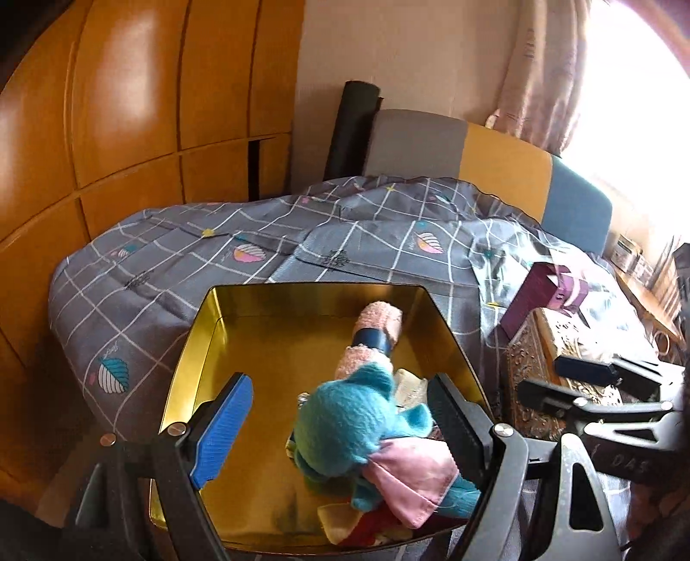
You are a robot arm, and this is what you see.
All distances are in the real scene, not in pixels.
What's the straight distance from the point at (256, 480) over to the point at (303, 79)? The real-world distance between the point at (256, 480) and the point at (303, 79) is approximately 63.1 in.
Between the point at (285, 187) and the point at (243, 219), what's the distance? The direct distance between the point at (285, 187) and the point at (243, 219) works out to 34.5 in.
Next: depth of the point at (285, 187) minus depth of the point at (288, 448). With the point at (288, 448) set to zero depth, the point at (285, 187) sits at 45.7 in.
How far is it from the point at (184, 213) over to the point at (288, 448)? The segment joining the point at (184, 213) and the point at (288, 448) has a length of 27.2 in.
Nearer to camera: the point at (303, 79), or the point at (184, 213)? In this photo, of the point at (303, 79) and the point at (184, 213), the one closer to the camera is the point at (184, 213).
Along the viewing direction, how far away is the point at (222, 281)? The camera sees the point at (222, 281) at a depth of 15.9 in.
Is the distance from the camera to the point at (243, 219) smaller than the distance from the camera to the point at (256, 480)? no
